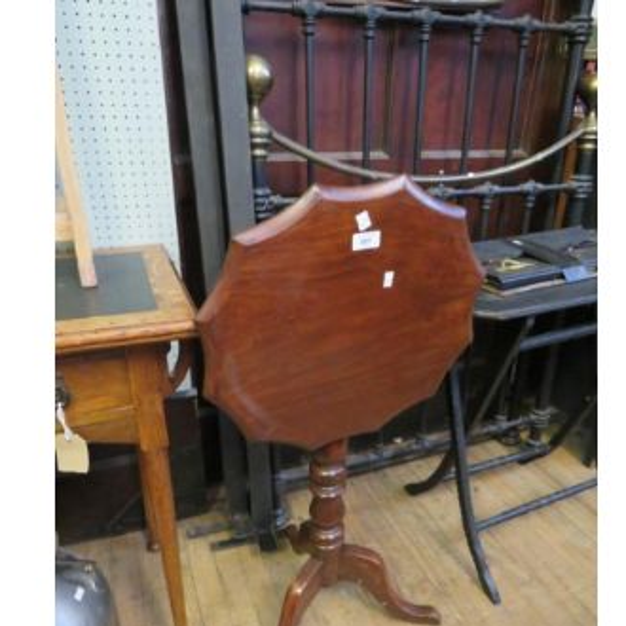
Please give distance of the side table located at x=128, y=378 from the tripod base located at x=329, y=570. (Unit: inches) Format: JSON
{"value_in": 22.5}
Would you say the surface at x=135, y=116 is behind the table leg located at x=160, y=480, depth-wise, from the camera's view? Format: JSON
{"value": true}
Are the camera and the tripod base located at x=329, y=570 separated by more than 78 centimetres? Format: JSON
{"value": true}
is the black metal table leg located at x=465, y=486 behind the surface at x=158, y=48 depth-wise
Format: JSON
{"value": true}
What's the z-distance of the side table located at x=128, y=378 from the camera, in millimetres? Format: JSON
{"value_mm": 1091}
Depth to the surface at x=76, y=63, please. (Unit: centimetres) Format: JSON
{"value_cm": 130.2}
